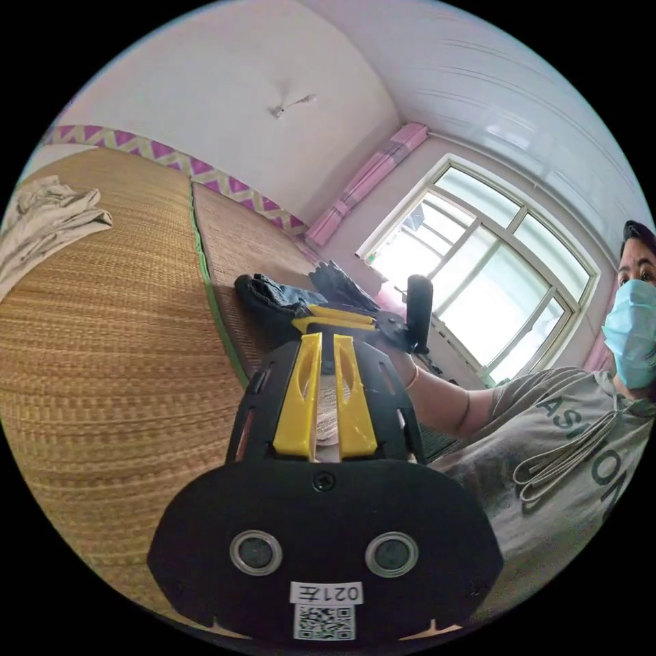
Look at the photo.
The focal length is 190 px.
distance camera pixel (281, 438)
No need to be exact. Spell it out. six centimetres
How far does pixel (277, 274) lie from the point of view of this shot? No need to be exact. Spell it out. eighty centimetres
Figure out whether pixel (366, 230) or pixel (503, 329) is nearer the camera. pixel (503, 329)
